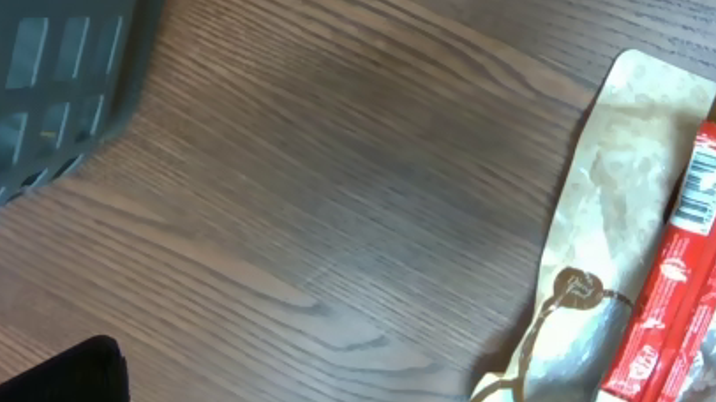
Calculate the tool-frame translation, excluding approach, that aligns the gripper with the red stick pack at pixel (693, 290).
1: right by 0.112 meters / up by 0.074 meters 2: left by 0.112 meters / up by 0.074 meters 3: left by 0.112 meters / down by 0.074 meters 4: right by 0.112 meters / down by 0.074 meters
4
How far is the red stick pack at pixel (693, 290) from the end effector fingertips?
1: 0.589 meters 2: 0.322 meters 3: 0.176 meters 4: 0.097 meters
3
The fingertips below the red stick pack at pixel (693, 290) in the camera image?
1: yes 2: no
1
